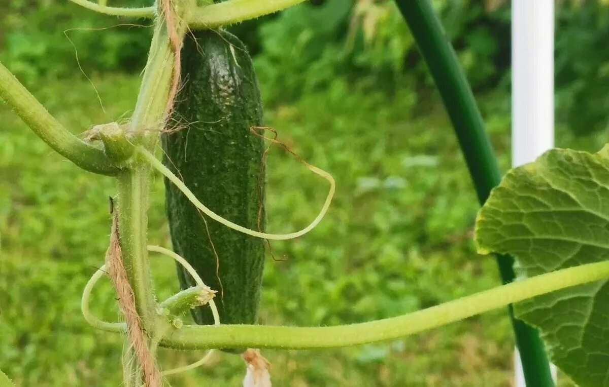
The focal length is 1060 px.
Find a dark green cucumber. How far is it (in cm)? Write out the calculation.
Location: (218, 173)
Edges: (211, 33), (223, 322)
Apparent size = √((223 − 211)² + (322 − 33)²) = 289 px
Real size ≈ 13.4 cm
Depth = focal length × real size ÷ apparent size = 1060 × 13.4 ÷ 289 = 49.1 cm
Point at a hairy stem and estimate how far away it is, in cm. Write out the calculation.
Location: (137, 239)
Edges: (130, 170), (146, 331)
Apparent size = √((146 − 130)² + (331 − 170)²) = 162 px
Real size ≈ 6.4 cm
Depth = focal length × real size ÷ apparent size = 1060 × 6.4 ÷ 162 = 41.9 cm
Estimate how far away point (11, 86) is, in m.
0.41
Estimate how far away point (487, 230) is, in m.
0.52
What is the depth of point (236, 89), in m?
0.49
